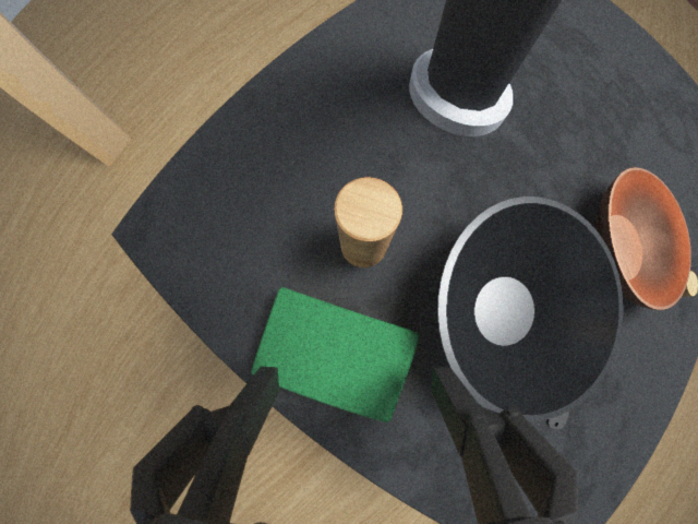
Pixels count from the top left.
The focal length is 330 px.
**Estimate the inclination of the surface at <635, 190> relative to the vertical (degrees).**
32

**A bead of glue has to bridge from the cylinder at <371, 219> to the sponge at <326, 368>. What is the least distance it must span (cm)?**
3.1

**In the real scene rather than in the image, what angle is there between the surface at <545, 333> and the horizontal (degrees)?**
53

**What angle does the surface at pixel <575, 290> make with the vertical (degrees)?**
35

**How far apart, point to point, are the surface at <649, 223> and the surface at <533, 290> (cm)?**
15.6

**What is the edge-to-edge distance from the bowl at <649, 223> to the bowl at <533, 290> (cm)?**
2.1

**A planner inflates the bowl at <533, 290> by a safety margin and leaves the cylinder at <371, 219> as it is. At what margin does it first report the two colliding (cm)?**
3.2

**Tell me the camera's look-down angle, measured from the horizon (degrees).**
80

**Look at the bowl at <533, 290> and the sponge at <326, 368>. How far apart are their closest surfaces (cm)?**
2.2

